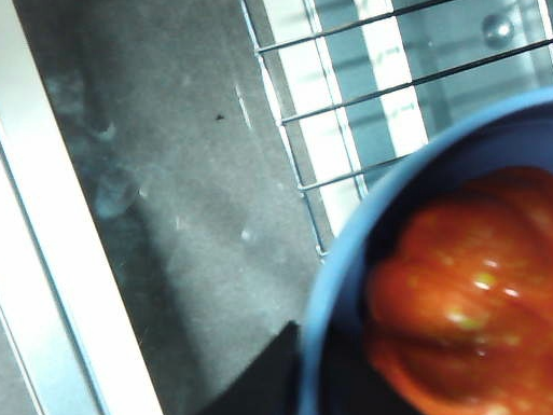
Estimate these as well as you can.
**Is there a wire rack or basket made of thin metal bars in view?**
Yes, near the top right.

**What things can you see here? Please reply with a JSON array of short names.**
["blue bowl", "shiny orange-red ribbed object", "metal wire rack", "grey surface", "white metallic frame"]

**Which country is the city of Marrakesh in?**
Morocco

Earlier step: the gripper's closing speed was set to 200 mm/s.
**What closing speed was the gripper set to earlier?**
The gripper's closing speed was set to 200 mm/s.

**What depth does the camera see pixel (x=61, y=296) at in millimetres?**
203 mm.

**Is pixel (x=15, y=21) in front of the pumpkin located at (x=498, y=345), as seen from the camera?**
No.

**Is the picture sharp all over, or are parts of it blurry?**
Parts of it are blurry, especially the close-up objects in the lower right.

**Would you say pixel (x=539, y=101) is behind pixel (x=266, y=299), depth-wise, from the camera's view?**
No.

